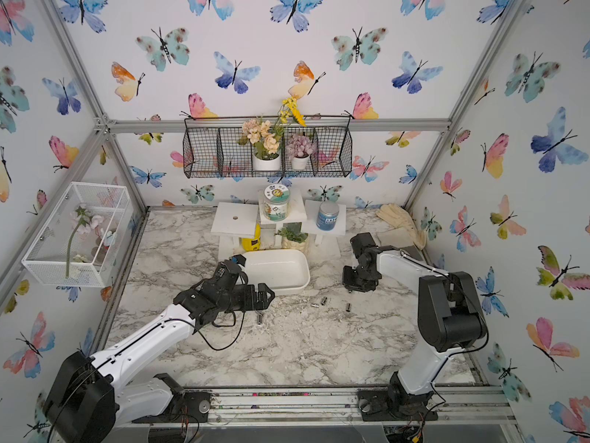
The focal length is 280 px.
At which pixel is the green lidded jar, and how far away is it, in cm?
(276, 196), 83.0 cm
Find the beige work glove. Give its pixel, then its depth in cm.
(395, 214), 120.5 cm
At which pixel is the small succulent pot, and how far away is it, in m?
(291, 240), 0.996 m
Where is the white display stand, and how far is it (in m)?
(238, 226), 0.964 m
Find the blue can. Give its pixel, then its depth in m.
(328, 211), 0.899 m
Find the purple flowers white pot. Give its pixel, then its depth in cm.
(299, 148), 91.2 cm
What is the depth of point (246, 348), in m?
0.858
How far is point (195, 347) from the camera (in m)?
0.860
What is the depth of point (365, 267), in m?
0.748
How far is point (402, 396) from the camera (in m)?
0.657
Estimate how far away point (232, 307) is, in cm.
68.3
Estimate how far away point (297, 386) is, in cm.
80.0
